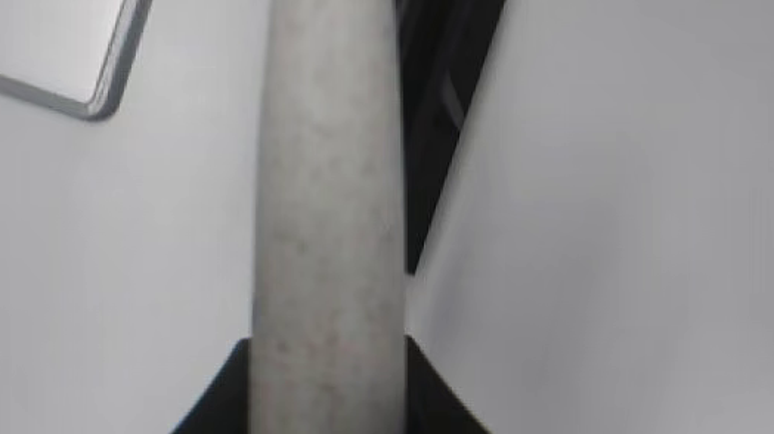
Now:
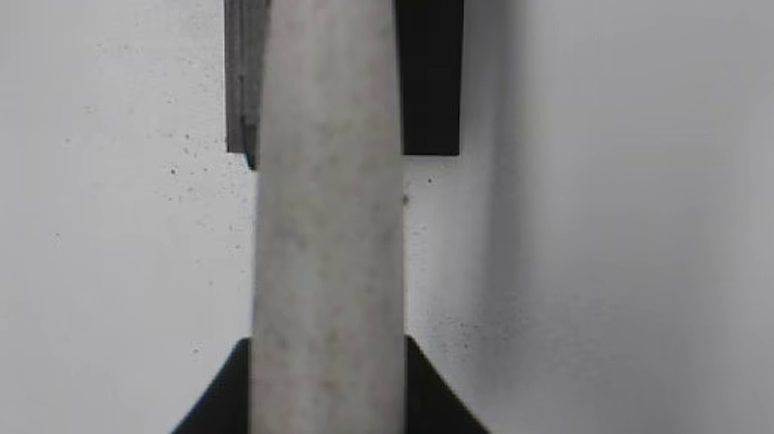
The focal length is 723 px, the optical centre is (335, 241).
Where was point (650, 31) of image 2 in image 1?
[551, 234]
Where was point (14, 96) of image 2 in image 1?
[126, 153]
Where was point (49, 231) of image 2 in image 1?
[122, 250]
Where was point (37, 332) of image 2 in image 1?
[90, 317]
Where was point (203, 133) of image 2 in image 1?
[250, 214]
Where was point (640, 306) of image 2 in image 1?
[502, 403]
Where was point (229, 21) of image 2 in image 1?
hidden
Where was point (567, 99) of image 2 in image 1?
[491, 260]
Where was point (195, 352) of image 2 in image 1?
[200, 359]
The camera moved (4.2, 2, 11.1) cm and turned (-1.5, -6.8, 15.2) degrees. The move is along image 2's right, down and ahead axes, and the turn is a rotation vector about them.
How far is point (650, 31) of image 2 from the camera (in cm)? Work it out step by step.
Same point in image 1: (551, 234)
Lens distortion: small
Without the rotation = (551, 234) rotated by (1.5, 6.8, -15.2) degrees = (635, 144)
Parallax in y = 144 - 31 = 113 px
Pixels from centre = 144 - 241 = -97 px
Depth = (focal length * move down - pixels from centre * move ahead) / parallax = (723 * 2 - (-97) * 11.1) / 113 = (1446 - (-1076.7)) / 113 = 2522.7 / 113 = 22.3 cm
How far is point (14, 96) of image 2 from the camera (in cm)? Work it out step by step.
Same point in image 1: (126, 153)
Lens distortion: small
Without the rotation = (126, 153) rotated by (1.5, 6.8, -15.2) degrees = (197, 182)
Parallax in x = 197 - 14 = 183 px
Pixels from centre = 197 - 335 = -138 px
Depth = (focal length * move right - pixels from centre * move ahead) / parallax = (723 * 4.2 - (-138) * 11.1) / 183 = (3036.6 - (-1531.8)) / 183 = 4568.4 / 183 = 25.0 cm
